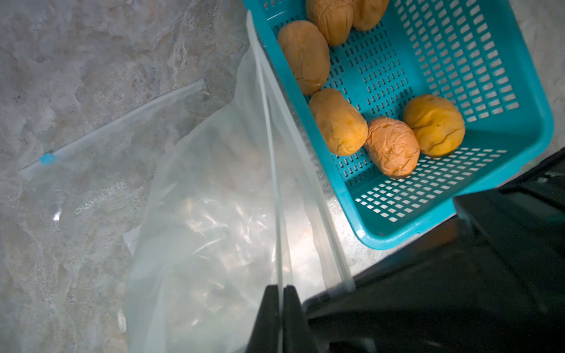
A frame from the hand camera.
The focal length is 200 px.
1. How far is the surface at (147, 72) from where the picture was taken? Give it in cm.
28.7 cm
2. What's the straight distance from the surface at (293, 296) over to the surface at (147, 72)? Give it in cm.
34.2 cm
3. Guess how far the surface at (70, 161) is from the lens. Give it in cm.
28.0 cm
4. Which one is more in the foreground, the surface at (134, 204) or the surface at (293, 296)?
the surface at (293, 296)
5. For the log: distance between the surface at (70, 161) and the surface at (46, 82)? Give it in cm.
10.7 cm
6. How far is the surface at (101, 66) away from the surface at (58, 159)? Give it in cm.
13.7 cm
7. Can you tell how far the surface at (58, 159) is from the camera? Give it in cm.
27.9 cm
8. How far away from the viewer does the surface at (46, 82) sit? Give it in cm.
27.5 cm
